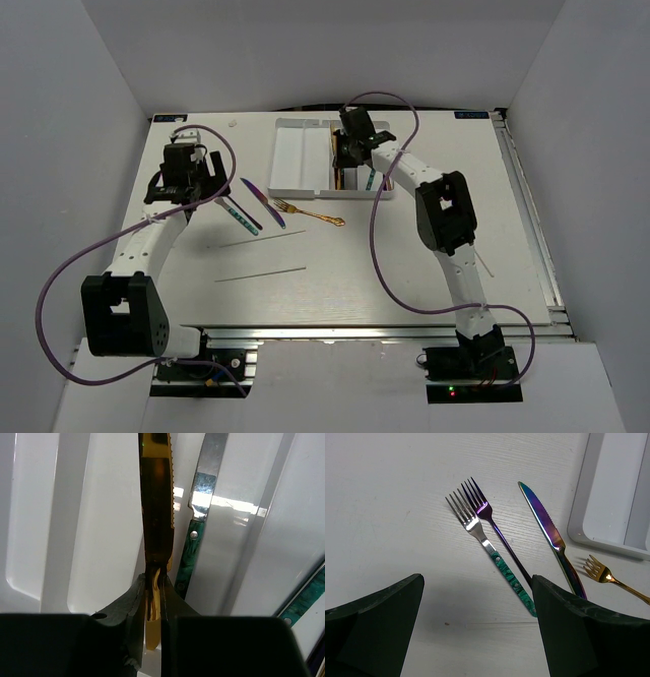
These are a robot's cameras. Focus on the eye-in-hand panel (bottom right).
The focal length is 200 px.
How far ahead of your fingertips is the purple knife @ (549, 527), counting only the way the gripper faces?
around 14.0 centimetres

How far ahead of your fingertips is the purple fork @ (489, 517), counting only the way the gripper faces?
around 14.4 centimetres

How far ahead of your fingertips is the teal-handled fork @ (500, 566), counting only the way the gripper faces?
around 8.8 centimetres

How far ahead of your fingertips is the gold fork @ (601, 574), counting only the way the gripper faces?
around 9.0 centimetres

